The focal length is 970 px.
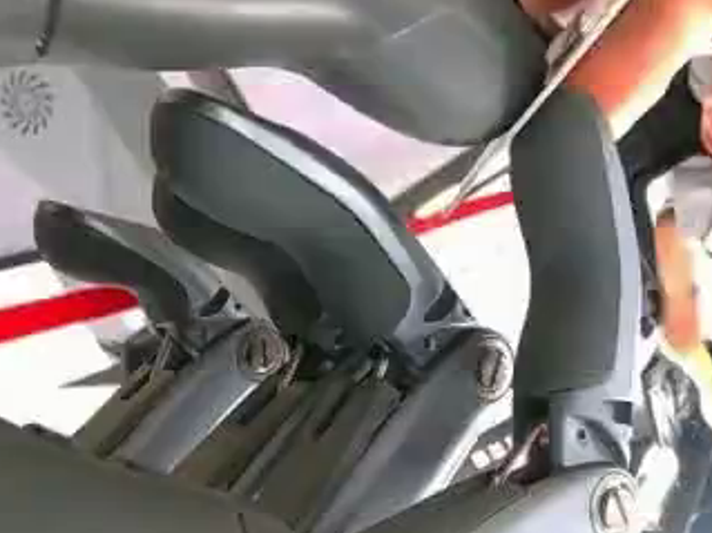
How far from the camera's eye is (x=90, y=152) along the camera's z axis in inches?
56.74

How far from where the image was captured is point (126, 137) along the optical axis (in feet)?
4.67

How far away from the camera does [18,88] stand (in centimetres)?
147.3

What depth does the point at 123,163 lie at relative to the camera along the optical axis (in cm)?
141.8
